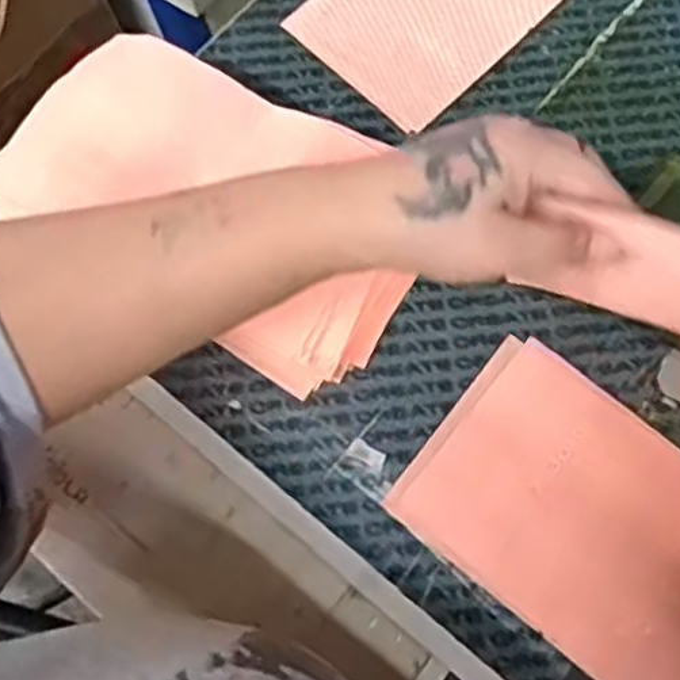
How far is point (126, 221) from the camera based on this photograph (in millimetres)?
339

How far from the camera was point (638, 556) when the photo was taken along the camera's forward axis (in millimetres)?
417

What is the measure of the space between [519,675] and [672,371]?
16.5 cm

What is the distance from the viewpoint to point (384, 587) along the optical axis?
42.7cm

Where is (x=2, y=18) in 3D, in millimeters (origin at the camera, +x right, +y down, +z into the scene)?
(-387, -373, 1050)

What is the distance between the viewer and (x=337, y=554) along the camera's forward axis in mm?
435

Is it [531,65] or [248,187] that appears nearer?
[248,187]

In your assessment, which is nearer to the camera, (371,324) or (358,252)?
(358,252)

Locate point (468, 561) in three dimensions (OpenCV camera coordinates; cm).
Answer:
(6.2, 10.5, 42.5)

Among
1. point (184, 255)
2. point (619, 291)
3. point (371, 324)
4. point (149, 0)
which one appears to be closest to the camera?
point (184, 255)

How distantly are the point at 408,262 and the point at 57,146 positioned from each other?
0.747 feet

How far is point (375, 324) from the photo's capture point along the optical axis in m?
0.458

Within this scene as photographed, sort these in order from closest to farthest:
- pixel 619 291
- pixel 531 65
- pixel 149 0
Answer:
pixel 619 291, pixel 531 65, pixel 149 0

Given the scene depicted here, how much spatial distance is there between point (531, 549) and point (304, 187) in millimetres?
208

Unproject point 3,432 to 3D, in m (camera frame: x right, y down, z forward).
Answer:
(-0.124, 0.034, 0.347)

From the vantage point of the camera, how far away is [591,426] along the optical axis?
43.5 centimetres

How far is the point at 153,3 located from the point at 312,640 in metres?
1.010

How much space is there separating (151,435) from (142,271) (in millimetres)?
152

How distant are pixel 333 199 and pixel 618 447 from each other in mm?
200

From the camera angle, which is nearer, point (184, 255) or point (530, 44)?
point (184, 255)

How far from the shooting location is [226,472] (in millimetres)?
453

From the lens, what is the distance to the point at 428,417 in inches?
17.68

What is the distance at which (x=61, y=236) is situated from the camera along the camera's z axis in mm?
340
